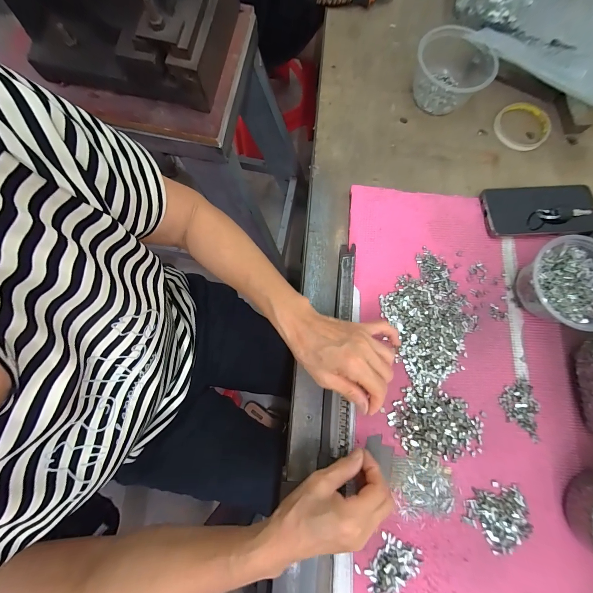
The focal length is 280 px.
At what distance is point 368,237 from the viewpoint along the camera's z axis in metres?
0.394

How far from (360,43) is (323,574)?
2.519ft

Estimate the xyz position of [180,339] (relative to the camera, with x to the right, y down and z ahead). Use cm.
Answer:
(-16.7, 6.2, 40.1)

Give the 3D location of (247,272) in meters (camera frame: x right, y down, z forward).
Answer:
(-0.058, -0.029, 0.330)

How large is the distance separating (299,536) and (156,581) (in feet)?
0.454

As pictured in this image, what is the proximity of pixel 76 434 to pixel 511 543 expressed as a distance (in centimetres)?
46.6

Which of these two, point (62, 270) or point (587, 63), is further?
point (587, 63)

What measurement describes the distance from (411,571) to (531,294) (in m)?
0.352

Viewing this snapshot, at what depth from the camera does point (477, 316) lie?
375 millimetres

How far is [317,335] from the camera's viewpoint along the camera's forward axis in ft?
0.975

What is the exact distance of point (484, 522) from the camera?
0.322m

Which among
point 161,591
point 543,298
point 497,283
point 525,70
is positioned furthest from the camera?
point 525,70

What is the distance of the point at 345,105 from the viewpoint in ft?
1.479

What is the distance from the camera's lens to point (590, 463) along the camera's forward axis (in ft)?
1.110

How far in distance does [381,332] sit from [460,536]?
9.98 inches

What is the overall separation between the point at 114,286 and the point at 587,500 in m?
0.533

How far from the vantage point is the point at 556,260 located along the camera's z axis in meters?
0.353

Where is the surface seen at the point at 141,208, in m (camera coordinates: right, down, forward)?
(-0.145, -0.082, 0.260)

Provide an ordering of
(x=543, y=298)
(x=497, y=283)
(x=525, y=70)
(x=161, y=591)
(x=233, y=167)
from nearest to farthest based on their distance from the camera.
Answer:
(x=161, y=591), (x=543, y=298), (x=497, y=283), (x=525, y=70), (x=233, y=167)

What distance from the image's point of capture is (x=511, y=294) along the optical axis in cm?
38.3

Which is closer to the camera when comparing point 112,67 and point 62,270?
point 62,270

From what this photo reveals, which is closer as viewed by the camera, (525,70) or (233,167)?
(525,70)

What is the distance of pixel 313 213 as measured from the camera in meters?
0.411
